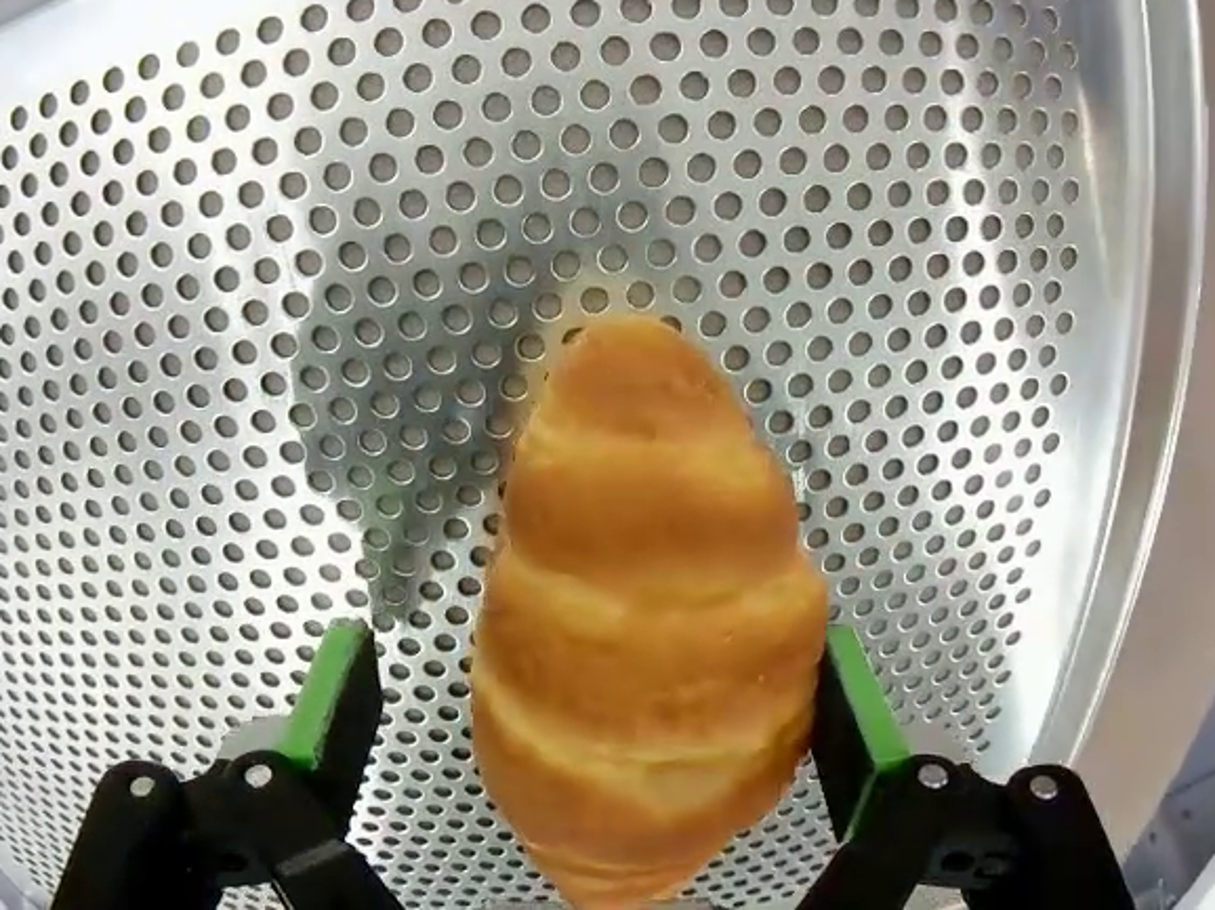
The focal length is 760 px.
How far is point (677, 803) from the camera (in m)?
0.114
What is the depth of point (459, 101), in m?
0.116
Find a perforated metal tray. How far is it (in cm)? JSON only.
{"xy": [280, 194], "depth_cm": 12.0}
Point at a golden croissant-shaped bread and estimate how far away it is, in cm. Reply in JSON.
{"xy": [648, 648], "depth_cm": 11.1}
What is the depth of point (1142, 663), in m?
0.183
